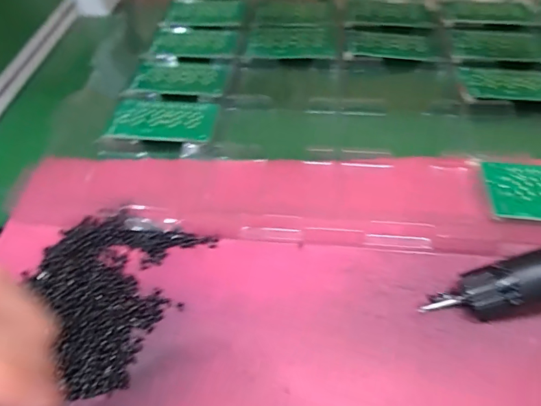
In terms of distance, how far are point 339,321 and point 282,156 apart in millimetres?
164

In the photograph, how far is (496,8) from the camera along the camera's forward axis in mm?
490

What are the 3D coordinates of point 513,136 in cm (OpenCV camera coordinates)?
(22.0, -6.0, 36.6)

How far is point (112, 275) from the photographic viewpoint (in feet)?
1.05

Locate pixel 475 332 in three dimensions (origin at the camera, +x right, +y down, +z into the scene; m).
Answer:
(0.141, 0.089, 0.279)

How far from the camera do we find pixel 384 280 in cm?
30.5

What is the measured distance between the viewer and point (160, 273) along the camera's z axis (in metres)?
0.32

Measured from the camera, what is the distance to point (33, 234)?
0.35 m

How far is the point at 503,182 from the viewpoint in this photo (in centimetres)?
33.5

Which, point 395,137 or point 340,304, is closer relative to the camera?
point 340,304

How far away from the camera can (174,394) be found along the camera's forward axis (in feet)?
0.88

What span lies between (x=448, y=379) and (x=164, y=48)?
0.44m

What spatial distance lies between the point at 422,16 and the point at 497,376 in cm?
41.0

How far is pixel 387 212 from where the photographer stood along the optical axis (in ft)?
1.10

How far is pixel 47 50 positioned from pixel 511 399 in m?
0.60

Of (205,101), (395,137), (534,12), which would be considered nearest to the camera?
(395,137)

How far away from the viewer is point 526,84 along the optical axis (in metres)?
0.41

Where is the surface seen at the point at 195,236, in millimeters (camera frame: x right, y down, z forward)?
(-63, 28, 336)

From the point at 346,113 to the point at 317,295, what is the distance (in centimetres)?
19.2

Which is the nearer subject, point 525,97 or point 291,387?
point 291,387

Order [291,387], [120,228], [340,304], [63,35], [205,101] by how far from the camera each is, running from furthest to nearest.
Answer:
[63,35] > [205,101] > [120,228] > [340,304] > [291,387]

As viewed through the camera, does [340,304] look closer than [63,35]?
Yes

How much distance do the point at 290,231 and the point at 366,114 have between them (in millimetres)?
152
